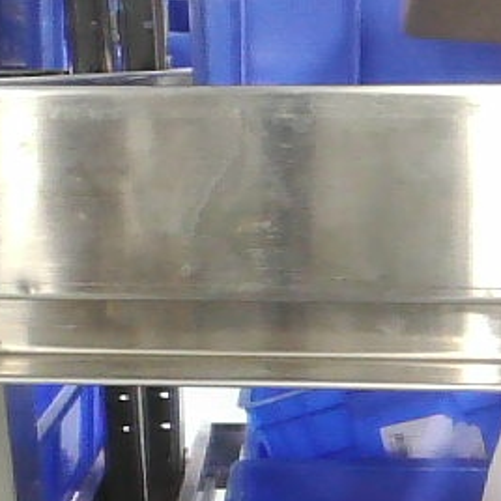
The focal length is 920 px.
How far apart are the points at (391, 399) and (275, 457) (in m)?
0.139
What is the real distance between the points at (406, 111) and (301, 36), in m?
0.279
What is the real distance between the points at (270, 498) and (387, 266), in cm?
65.3
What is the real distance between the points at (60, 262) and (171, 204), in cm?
4.1
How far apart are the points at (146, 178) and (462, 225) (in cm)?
10.2
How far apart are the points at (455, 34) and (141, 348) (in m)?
0.241
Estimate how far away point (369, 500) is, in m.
0.904
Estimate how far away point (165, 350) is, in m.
0.343
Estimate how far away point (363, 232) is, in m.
0.295
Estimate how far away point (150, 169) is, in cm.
29.6
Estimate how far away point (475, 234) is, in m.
0.293
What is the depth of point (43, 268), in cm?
30.4
